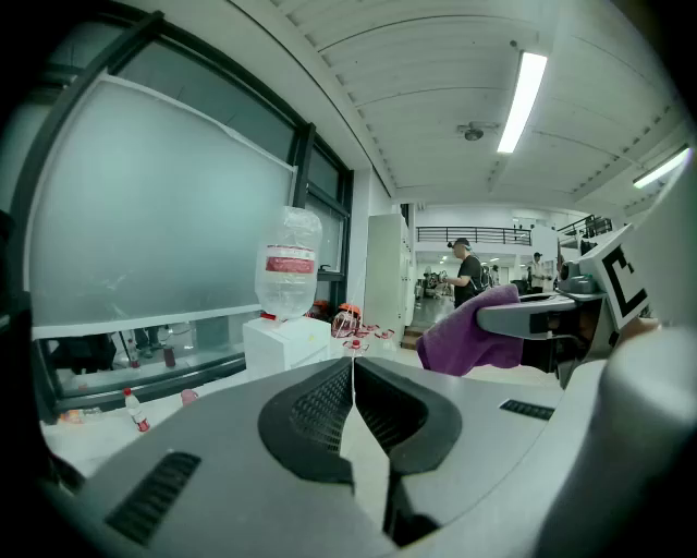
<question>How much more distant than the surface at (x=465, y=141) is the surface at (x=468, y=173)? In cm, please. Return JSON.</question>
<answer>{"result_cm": 62}</answer>
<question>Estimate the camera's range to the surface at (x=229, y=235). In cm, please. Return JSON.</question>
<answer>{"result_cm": 88}</answer>
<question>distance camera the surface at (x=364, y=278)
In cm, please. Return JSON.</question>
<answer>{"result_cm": 196}</answer>
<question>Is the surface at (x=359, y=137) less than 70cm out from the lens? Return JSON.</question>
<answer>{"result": false}</answer>
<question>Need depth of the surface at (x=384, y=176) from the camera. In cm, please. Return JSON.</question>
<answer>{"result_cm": 241}</answer>
